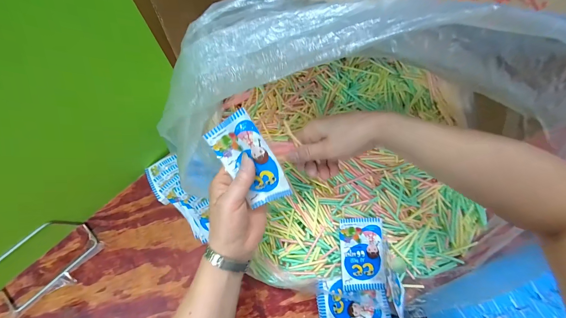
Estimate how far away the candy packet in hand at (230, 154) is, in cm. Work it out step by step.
Edge pixels: (222, 121), (275, 199)
Real size ≈ 10.6 cm
Apparent size = sqrt((275 - 222)^2 + (199 - 121)^2) = 94 px
Focal length ≈ 250 px
Depth = focal length * real size / apparent size = 250 * 10.6 / 94 = 28.2 cm
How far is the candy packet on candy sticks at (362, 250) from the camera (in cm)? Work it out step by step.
Edge pixels: (360, 217), (364, 290)
Real size ≈ 11.2 cm
Apparent size = sqrt((364 - 360)^2 + (290 - 217)^2) = 73 px
Depth = focal length * real size / apparent size = 250 * 11.2 / 73 = 38.4 cm
